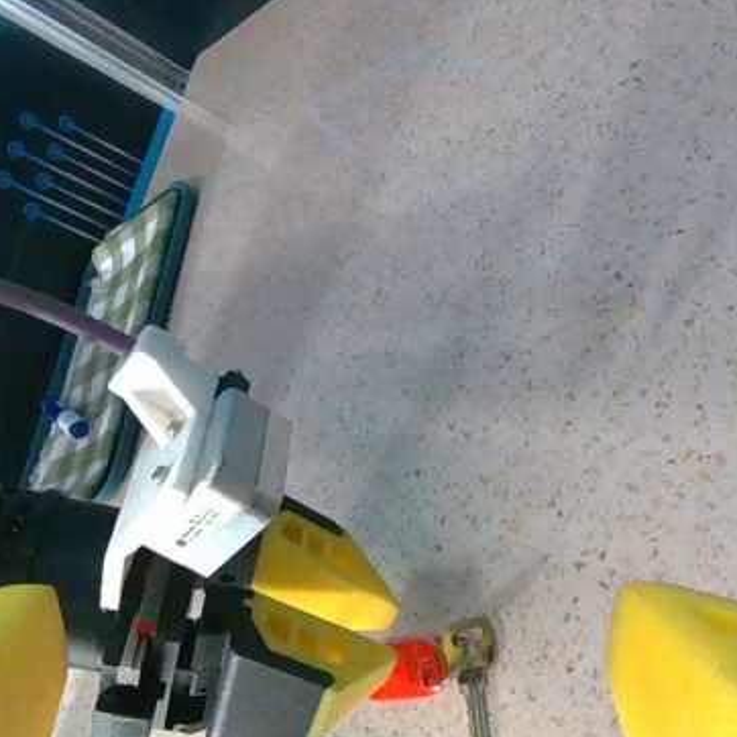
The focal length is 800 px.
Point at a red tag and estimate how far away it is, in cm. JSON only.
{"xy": [422, 670], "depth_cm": 30.7}
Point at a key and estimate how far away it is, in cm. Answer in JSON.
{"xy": [471, 640], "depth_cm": 30.4}
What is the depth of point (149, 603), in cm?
25.1
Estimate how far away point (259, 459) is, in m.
0.228
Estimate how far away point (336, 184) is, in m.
0.528
